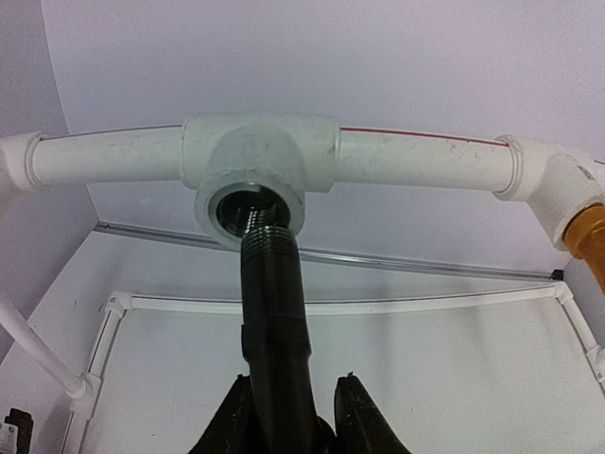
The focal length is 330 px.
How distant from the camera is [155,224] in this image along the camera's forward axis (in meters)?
0.690

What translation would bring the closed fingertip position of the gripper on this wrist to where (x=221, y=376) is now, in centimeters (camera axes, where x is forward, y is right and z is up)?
(34.0, -11.0, -16.7)

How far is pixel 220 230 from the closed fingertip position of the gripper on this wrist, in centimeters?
6.2

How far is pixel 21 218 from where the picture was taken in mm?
467

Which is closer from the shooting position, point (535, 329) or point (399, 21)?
point (399, 21)

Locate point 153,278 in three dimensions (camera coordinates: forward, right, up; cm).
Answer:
(57.5, -27.0, -9.7)

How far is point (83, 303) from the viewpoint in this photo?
1.686ft

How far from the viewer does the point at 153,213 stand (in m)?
0.671

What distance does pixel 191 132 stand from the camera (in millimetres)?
126

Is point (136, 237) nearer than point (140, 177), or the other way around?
point (140, 177)

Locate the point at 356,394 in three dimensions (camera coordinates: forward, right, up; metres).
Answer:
(0.078, 0.016, -0.045)

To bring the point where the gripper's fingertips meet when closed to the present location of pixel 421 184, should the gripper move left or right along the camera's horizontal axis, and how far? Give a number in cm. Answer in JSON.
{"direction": "right", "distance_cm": 5.3}

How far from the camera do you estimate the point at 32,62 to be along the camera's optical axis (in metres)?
0.414

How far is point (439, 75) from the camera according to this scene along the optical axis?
413mm

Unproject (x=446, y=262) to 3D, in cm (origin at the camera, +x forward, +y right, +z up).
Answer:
(64.4, 32.2, -7.5)

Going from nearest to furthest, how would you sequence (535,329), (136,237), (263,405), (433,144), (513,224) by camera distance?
1. (263,405)
2. (433,144)
3. (535,329)
4. (513,224)
5. (136,237)

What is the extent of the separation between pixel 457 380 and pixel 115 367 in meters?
0.532

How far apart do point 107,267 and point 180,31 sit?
0.468m

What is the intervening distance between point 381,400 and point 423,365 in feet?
0.305

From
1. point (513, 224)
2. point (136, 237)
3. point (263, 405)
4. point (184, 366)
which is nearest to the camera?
point (263, 405)

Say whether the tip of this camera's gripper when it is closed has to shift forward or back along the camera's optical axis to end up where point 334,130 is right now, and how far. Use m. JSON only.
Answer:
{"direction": "forward", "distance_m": 0.034}

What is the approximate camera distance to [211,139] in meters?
0.125

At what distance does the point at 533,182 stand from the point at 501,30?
389 mm

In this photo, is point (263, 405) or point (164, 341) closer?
point (263, 405)

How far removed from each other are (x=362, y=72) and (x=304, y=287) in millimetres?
369

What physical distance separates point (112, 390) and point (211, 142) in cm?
45.6

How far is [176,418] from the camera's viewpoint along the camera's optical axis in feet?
1.234
